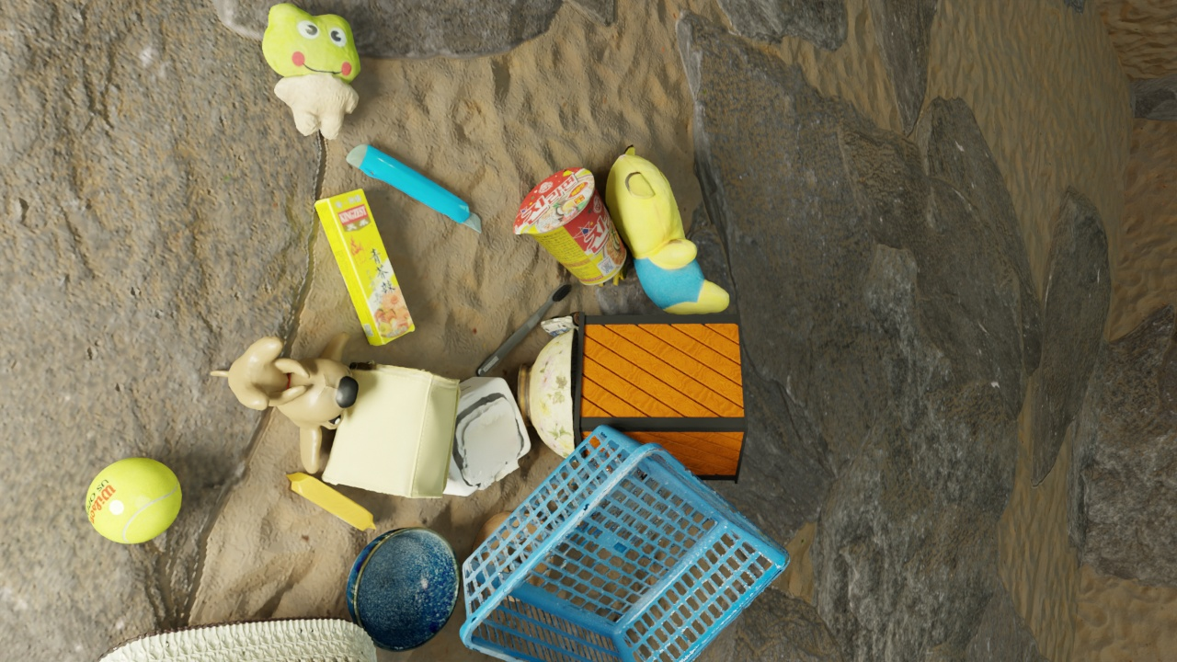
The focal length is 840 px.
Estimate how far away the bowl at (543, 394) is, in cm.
92.8
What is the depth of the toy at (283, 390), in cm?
73.2
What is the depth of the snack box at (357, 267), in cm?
81.5
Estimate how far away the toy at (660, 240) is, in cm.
103.2
